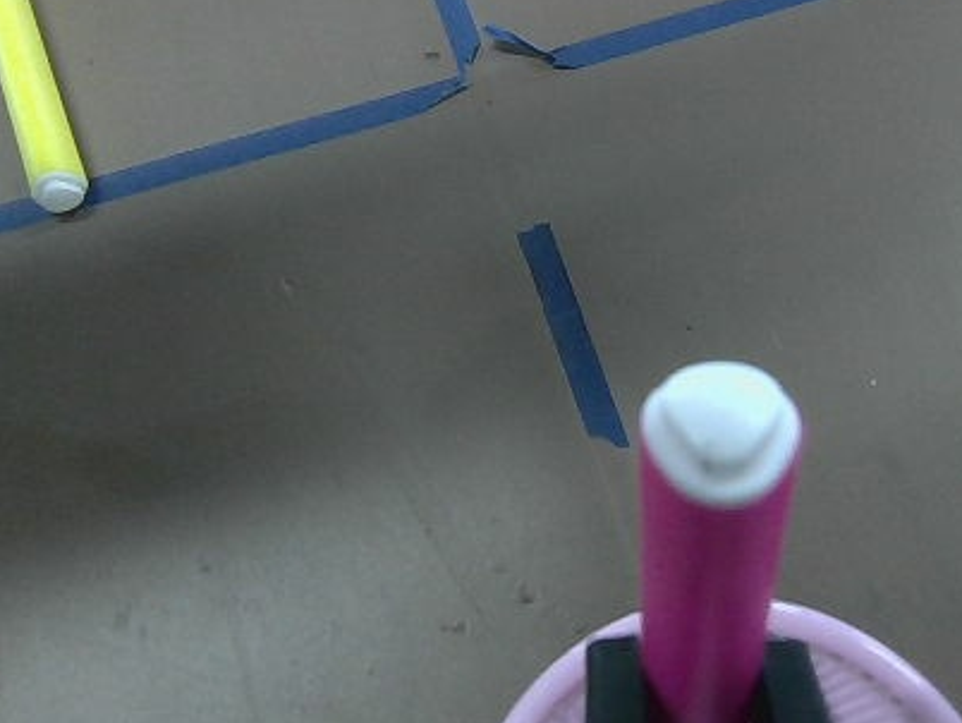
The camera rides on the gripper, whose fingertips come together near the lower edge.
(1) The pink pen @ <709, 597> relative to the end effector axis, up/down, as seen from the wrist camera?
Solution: 31 mm up
